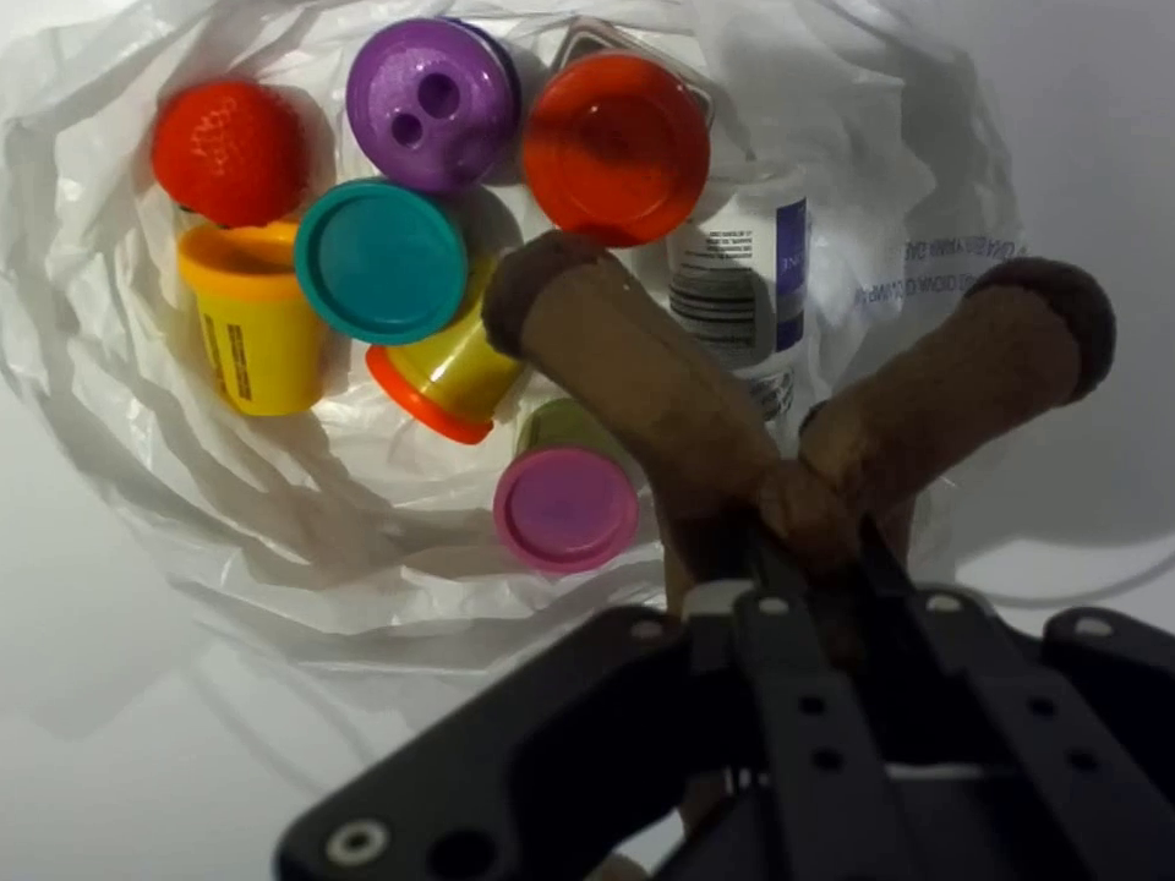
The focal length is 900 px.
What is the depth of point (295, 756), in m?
0.45
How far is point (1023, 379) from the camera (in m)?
0.15
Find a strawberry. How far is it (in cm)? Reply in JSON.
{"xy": [230, 151], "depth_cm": 26.6}
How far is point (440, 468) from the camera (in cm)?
35.3
